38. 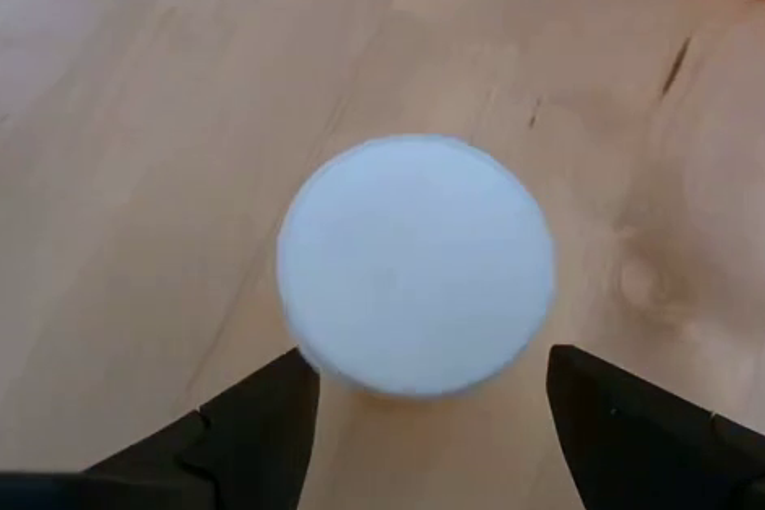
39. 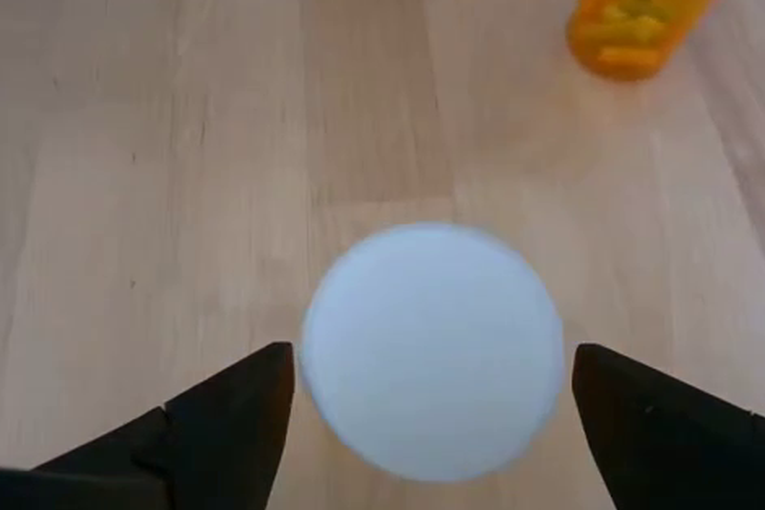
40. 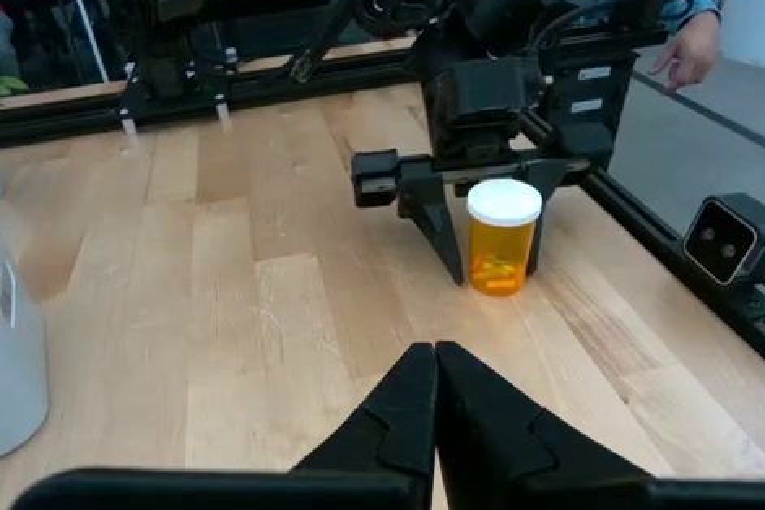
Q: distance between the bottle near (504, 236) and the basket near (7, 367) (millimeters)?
282 millimetres
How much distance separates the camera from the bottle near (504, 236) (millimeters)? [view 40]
324 millimetres
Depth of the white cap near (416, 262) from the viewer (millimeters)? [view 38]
84 millimetres
